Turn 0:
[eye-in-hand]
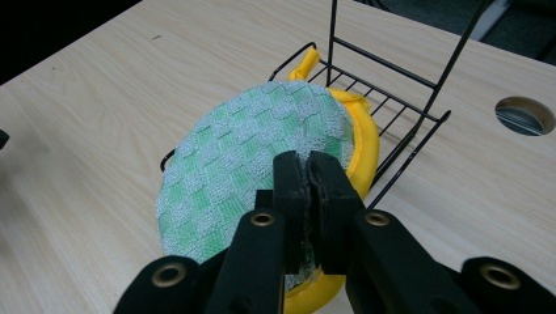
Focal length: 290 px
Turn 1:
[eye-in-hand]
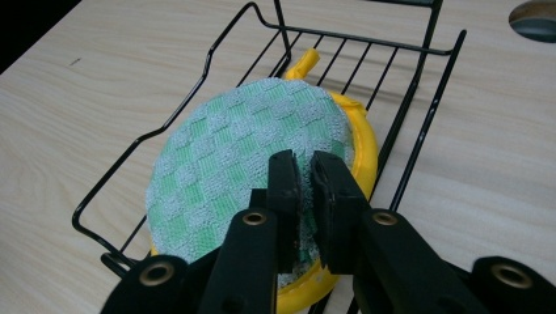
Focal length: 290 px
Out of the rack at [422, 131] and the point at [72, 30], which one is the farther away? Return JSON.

{"value": "point at [72, 30]"}

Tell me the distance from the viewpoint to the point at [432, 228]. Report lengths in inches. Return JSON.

{"value_in": 6.2}

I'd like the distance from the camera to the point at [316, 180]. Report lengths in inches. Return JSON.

{"value_in": 3.4}

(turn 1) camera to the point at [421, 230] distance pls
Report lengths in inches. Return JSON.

{"value_in": 6.2}

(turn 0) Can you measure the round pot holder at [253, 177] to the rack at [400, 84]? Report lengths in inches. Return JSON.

{"value_in": 10.6}

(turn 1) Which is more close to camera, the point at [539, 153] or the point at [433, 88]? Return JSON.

{"value": "point at [539, 153]"}

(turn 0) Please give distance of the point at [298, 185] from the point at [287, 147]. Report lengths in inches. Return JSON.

{"value_in": 1.1}

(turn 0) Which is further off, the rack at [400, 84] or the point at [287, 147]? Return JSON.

{"value": "rack at [400, 84]"}

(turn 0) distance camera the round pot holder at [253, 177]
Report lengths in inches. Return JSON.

{"value_in": 4.1}

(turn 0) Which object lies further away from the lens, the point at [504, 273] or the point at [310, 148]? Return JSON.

{"value": "point at [310, 148]"}

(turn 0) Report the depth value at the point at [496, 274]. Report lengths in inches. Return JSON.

{"value_in": 2.2}

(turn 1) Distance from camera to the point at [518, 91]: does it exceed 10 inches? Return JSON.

{"value": false}

